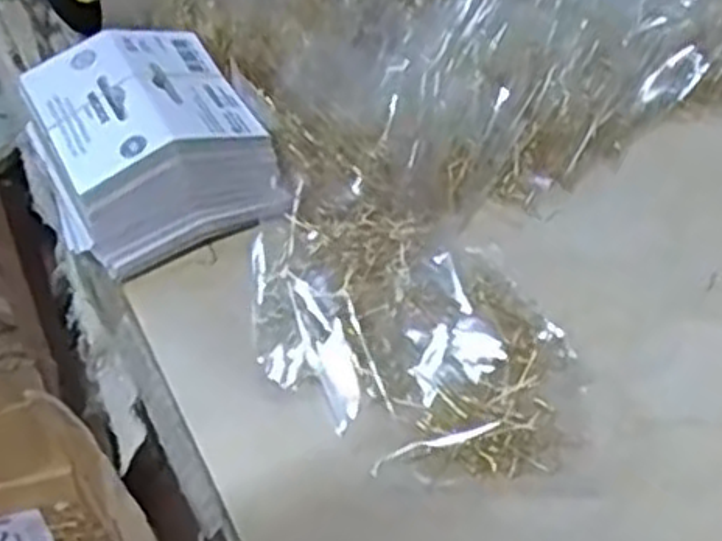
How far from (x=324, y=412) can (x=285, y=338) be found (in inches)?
1.60

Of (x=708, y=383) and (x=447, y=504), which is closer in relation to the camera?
(x=447, y=504)

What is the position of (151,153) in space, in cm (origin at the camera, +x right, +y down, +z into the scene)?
(-9.7, -5.4, 45.0)

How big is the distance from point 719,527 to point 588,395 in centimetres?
7.7

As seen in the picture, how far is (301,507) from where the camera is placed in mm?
406

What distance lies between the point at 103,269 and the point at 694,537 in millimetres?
294

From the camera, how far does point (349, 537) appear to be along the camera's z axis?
396mm

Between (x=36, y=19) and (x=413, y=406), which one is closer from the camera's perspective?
(x=413, y=406)

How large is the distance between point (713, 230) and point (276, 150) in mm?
242

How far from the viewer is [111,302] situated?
48.5 centimetres

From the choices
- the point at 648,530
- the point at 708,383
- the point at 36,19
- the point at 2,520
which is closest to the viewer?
the point at 648,530

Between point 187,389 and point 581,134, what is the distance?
0.832 feet

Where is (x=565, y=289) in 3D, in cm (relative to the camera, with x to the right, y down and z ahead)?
(10.1, 1.0, 48.2)

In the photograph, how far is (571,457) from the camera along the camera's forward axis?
0.42 m

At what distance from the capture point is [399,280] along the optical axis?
0.46 m

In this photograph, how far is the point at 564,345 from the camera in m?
0.46

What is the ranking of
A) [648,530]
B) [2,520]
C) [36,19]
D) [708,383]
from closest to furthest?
[648,530] < [708,383] < [36,19] < [2,520]

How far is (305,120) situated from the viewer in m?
0.49

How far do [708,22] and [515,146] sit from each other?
0.16m

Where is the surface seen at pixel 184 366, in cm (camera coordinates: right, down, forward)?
(-8.1, 4.4, 44.9)

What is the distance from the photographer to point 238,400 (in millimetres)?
438

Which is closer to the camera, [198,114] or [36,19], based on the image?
[198,114]

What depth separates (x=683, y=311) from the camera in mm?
485
